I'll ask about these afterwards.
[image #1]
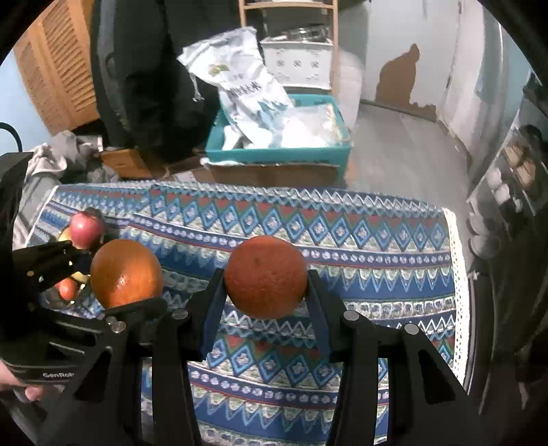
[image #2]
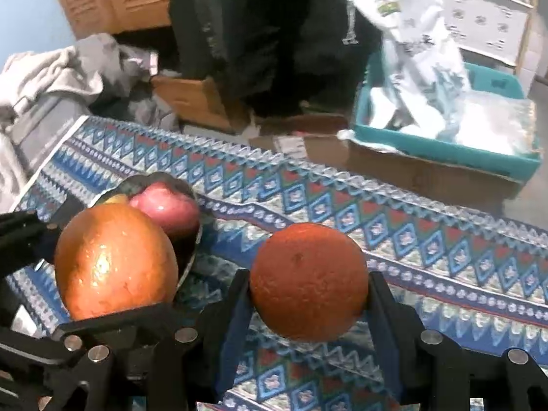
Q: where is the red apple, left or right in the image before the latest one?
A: left
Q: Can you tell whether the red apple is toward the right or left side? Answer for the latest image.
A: left
